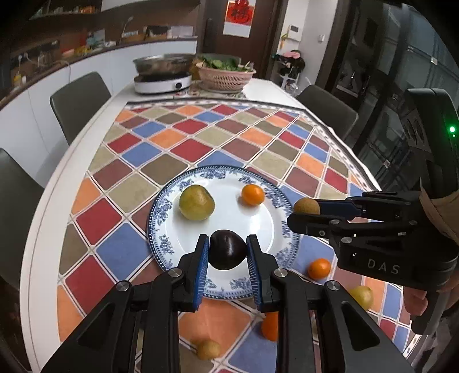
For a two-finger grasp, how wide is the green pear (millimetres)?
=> 46 mm
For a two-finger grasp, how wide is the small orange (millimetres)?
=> 37 mm
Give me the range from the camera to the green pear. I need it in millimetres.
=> 221 mm
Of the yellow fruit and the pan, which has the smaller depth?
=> the yellow fruit
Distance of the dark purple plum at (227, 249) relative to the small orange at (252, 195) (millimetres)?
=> 168 mm
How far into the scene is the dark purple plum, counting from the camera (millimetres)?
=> 104 mm
